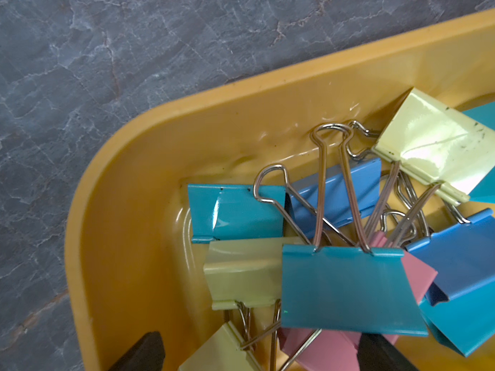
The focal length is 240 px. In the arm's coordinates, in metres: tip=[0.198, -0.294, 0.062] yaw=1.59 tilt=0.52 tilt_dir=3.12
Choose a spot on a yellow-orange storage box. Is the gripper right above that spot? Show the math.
Yellow-orange storage box: at (143, 142)
Going straight down, the gripper lands at: (259, 303)
Error right in the image: about -0.044 m
Error up in the image: about 0.073 m
Image right, in the arm's axes = (cos(yaw), sin(yaw)) = (cos(1.59), sin(1.59)) = (-0.019, 1.000)
Image up, in the arm's axes = (-sin(yaw), cos(yaw)) = (-1.000, -0.019)
Move = error right * image right + error up * image up = -0.044 * (-0.019, 1.000) + 0.073 * (-1.000, -0.019) = (-0.072, -0.045) m
Goal = tip + move = (0.198, -0.294) + (-0.072, -0.045) = (0.126, -0.339) m
Length of the move = sqrt((-0.072)^2 + (-0.045)^2) = 0.085 m
Lined up (within 0.02 m)? 0.085 >= 0.02, so no
